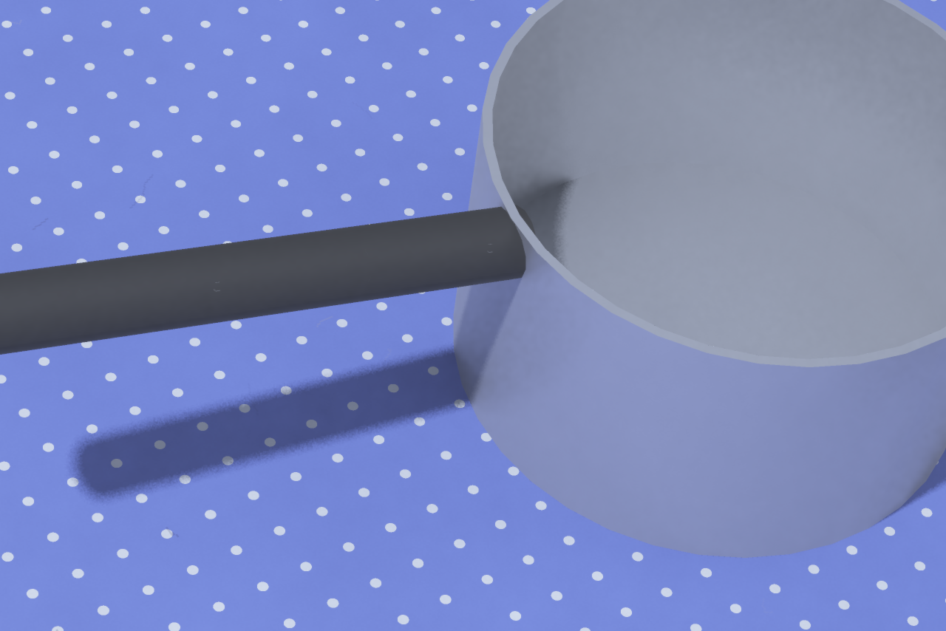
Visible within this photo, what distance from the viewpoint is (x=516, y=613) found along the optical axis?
3.101 feet

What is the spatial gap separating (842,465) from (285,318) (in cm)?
18.8

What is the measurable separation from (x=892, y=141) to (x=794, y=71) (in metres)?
0.039

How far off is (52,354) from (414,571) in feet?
0.446

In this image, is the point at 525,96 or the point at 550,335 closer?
the point at 550,335

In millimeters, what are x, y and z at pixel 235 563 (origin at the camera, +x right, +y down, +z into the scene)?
(-71, 74, 944)

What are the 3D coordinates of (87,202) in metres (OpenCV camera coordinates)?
(-0.125, -0.037, 1.031)

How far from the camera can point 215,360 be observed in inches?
39.14

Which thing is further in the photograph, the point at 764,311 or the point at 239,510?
the point at 764,311

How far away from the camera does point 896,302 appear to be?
104.1cm

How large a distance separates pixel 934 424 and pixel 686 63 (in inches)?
6.13

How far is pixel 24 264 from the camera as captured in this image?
101.0 cm

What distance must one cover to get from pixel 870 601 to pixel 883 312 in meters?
0.115

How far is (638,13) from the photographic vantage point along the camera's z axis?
3.318 ft

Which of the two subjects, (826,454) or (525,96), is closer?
(826,454)

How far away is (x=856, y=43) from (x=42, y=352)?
27.7 centimetres

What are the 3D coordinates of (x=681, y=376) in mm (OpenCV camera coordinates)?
(60, 17, 906)

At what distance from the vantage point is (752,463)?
93.2 cm

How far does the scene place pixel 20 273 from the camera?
33.39 inches

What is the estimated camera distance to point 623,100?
1041 mm

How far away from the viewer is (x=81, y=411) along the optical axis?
975 millimetres
